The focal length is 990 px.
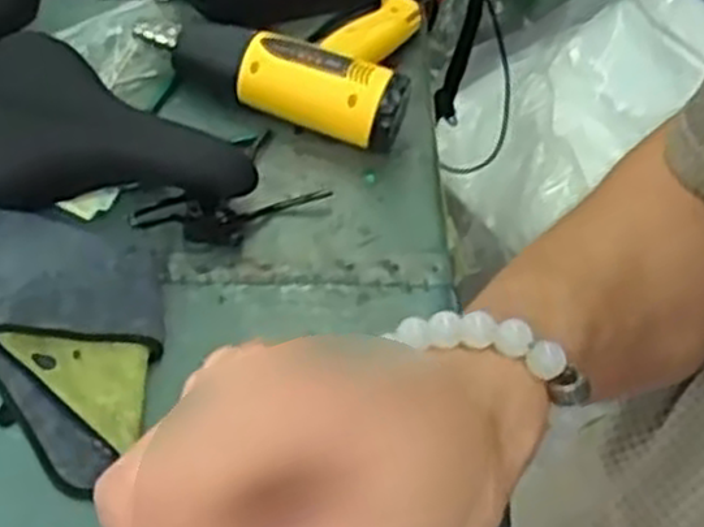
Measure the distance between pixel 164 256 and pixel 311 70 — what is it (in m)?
0.211

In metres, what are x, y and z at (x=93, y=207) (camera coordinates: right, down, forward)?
(-0.234, -0.051, 0.878)

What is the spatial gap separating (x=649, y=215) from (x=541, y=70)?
1068 mm

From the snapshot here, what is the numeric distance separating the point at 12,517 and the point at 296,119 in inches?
17.46

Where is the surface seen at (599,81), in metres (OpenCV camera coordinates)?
(0.352, -0.260, 1.465)

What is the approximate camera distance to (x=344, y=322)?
845 millimetres

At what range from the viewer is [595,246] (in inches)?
15.31

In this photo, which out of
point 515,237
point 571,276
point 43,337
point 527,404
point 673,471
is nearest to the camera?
point 527,404

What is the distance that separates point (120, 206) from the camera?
888 mm

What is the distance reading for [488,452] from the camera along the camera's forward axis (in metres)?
0.273

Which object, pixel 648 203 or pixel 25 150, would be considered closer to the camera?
pixel 648 203

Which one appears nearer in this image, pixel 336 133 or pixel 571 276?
pixel 571 276

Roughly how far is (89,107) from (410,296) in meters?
0.323

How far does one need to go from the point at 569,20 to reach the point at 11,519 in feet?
3.905

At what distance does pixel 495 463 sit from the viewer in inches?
10.74

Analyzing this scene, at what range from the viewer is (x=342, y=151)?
0.944 meters

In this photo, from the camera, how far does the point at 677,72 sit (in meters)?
1.466

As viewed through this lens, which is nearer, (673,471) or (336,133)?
(673,471)

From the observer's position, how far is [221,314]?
2.736 feet

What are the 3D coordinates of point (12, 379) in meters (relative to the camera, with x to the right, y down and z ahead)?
(-0.276, 0.094, 0.779)

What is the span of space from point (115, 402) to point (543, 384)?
1.744 feet

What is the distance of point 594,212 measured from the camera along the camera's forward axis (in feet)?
1.371

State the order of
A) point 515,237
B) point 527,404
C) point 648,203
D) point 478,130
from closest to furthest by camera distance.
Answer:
point 527,404 < point 648,203 < point 515,237 < point 478,130
